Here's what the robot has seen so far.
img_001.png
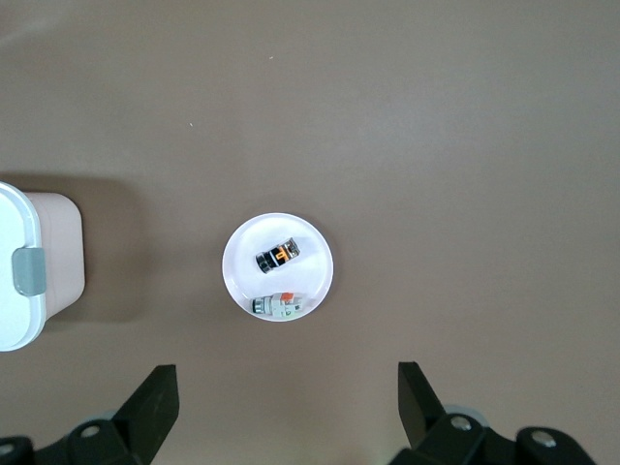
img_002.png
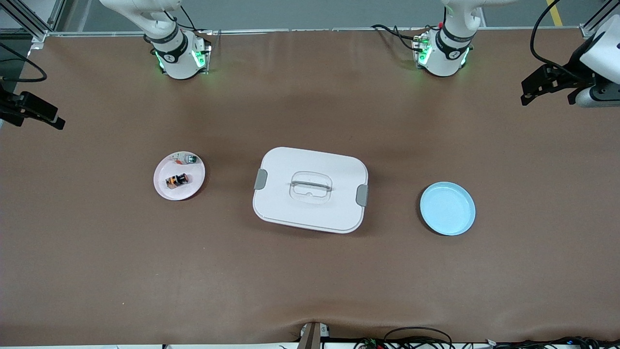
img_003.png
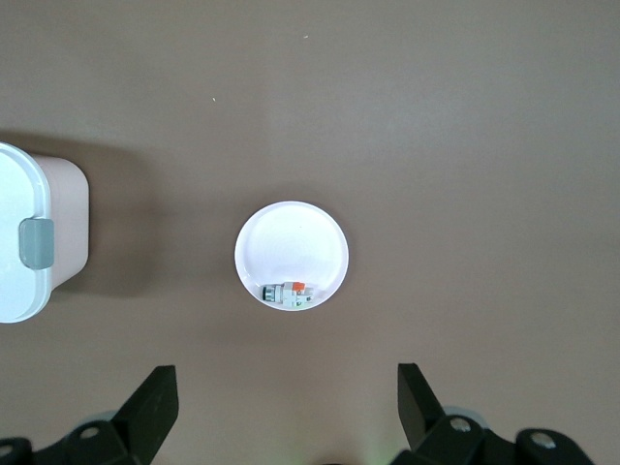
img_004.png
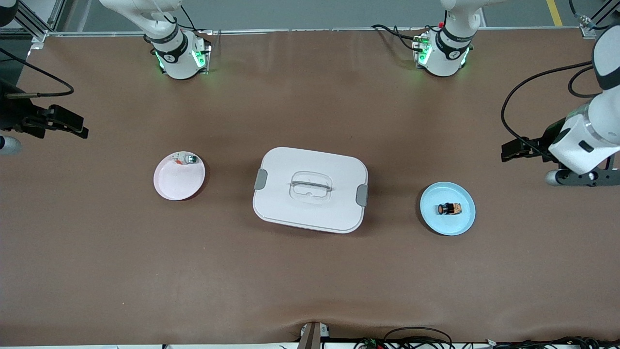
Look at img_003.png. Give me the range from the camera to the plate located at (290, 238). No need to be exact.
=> 62 cm.
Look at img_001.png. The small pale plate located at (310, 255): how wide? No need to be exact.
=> 19 cm.
